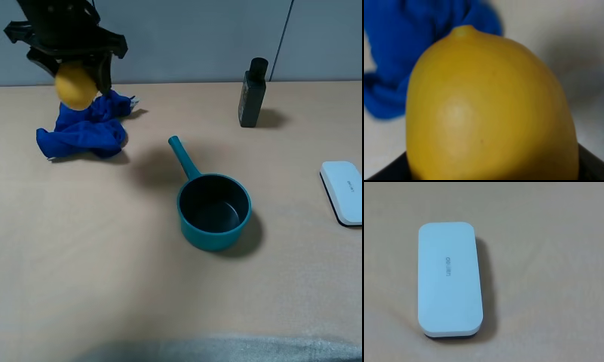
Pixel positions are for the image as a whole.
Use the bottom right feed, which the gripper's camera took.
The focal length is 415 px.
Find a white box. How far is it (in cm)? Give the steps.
Position in the image: (448, 278)
Edge pixels: (418, 279), (479, 279)
Size in pixels = 479 - 418 = 61 px
Actual size ~ 5.7 cm
Depth = focal length * actual size / size in pixels = 415 * 5.7 / 61 = 38.8 cm
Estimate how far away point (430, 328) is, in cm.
35.7
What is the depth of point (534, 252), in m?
0.438
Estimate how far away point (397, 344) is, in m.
0.370
